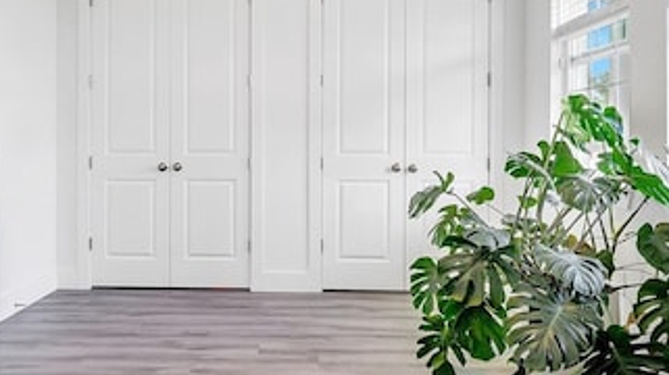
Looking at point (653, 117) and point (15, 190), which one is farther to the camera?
point (15, 190)

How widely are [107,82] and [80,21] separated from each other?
47cm

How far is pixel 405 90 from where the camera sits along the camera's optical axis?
4.08 m

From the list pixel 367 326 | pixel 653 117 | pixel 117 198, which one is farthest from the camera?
pixel 117 198

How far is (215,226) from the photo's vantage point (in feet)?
13.6

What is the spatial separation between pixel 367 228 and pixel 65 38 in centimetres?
249

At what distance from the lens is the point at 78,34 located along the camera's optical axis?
3.98m

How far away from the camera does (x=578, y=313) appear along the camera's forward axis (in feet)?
6.36

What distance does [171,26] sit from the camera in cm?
399

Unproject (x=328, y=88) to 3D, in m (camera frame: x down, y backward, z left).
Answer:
(-0.69, -4.06, 0.05)

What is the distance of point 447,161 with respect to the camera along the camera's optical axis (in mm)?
4118

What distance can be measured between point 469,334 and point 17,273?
9.14ft

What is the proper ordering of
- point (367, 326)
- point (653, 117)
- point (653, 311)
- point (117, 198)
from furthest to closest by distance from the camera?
point (117, 198) > point (367, 326) > point (653, 117) > point (653, 311)

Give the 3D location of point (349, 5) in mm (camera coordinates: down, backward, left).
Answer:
(-1252, -4005, -90)

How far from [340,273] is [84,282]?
1.78 meters

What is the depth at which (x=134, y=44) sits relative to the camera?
3999 millimetres

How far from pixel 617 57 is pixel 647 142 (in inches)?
23.9

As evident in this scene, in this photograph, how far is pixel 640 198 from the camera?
271 centimetres

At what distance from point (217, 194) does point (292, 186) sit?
0.52 m

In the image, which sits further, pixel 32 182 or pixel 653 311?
pixel 32 182

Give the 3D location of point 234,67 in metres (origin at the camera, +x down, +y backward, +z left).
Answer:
(-0.83, -4.03, 0.70)

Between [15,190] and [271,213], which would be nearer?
[15,190]

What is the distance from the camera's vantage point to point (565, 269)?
6.31ft
